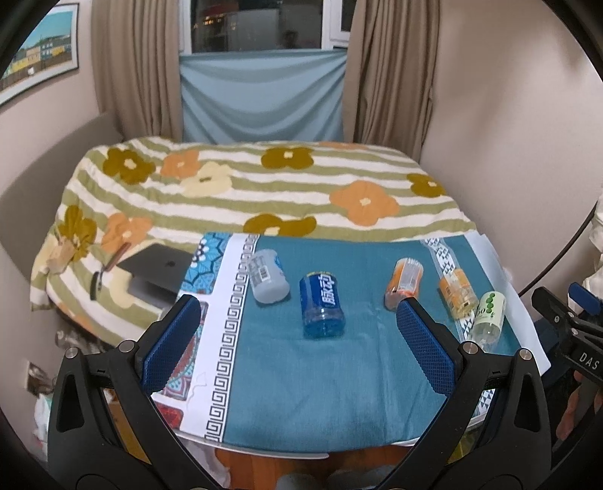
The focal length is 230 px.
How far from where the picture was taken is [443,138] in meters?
1.129

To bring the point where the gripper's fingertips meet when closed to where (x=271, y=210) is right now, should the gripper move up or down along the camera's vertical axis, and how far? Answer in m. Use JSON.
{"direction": "up", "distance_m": 0.114}

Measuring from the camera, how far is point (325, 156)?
1132mm

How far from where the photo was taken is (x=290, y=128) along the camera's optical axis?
1499 mm

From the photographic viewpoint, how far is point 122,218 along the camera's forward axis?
777mm

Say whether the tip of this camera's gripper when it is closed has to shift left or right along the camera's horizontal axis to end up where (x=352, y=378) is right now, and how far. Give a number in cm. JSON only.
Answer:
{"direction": "right", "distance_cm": 7.7}

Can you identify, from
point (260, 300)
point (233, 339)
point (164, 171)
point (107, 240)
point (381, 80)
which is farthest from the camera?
point (381, 80)

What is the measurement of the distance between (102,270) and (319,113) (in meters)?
1.518

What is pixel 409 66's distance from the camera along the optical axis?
42.83 inches

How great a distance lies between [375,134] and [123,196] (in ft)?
5.039

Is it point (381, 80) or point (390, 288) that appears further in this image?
point (381, 80)

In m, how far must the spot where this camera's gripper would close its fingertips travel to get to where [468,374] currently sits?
0.098

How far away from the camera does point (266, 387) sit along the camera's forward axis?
0.277 meters

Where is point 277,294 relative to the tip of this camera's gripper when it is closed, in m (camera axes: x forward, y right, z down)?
(0.236, -0.036, 0.066)

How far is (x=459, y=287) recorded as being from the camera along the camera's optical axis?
34.0 cm

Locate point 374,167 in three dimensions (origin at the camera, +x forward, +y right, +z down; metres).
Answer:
(1.112, 0.376, -0.327)

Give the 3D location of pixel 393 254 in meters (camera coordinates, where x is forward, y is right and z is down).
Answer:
(0.473, 0.200, 0.048)

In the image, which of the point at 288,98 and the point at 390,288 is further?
the point at 288,98

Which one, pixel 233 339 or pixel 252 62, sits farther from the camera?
pixel 252 62

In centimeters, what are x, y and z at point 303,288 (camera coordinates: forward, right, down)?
(35.4, 0.5, 8.7)

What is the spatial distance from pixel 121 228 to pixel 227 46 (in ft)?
4.091

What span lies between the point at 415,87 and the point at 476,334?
148.5 cm

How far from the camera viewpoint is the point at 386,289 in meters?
0.368

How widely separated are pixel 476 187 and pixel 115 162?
1.824 metres

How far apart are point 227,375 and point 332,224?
24.24 inches

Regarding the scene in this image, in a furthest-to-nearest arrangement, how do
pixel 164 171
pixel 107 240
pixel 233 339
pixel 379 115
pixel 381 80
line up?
pixel 379 115
pixel 381 80
pixel 164 171
pixel 107 240
pixel 233 339

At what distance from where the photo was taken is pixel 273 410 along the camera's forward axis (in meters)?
0.251
